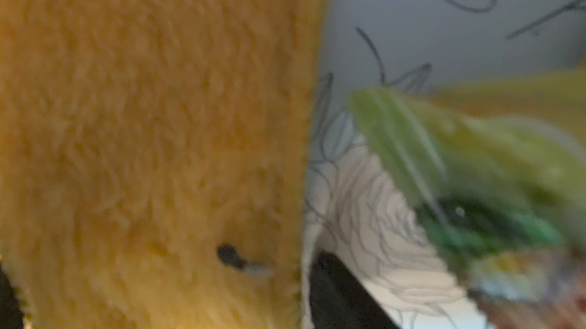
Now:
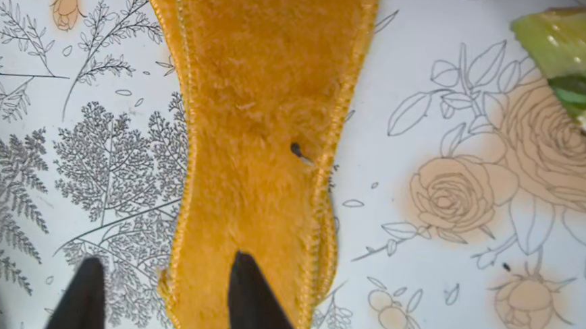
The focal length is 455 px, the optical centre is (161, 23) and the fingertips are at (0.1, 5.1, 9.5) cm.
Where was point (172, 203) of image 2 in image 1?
out of view
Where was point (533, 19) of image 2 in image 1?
[389, 101]
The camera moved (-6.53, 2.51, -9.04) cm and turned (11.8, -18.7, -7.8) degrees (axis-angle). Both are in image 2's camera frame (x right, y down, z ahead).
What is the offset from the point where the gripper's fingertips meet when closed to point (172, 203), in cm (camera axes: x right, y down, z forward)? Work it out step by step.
Match in image 1: out of view, so can't triangulate
Depth ≈ 21.6 cm
Right of the camera ≈ 0.5 cm
Down from the camera ≈ 8.0 cm
Offset = (right, down, depth) - fingertips = (0.5, 8.0, 21.6) - (0.1, 5.1, 9.5) = (0.4, 2.9, 12.1) cm
Would the fingertips close on that exact spot? no
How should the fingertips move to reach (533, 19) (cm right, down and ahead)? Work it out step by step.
Match in image 1: (389, 101)
Lens distortion: small
Without the rotation = (389, 101) rotated by (-11.8, 18.7, 7.8) degrees = (626, 296)
Parallax in y = 296 - 19 = 277 px
Pixels from centre = 296 - 23 = 273 px
Depth = (focal length × move down - pixels from centre × move ahead) / parallax = (455 × 2.51 - 273 × (-9.04)) / 277 = (1142.05 - (-2467.92)) / 277 = 3609.97 / 277 = 13.0 cm
Right of the camera = (x - centre x) × depth / focal length = (533 - 161) × 13.0 / 455 = 10.6 cm
Down from the camera = (y - centre y) × depth / focal length = (19 - 23) × 13.0 / 455 = -0.1 cm
Offset = (right, down, depth) - fingertips = (10.6, -0.1, 13.0) - (0.1, 5.1, 9.5) = (10.5, -5.2, 3.5) cm
Would the fingertips close on that exact spot? no
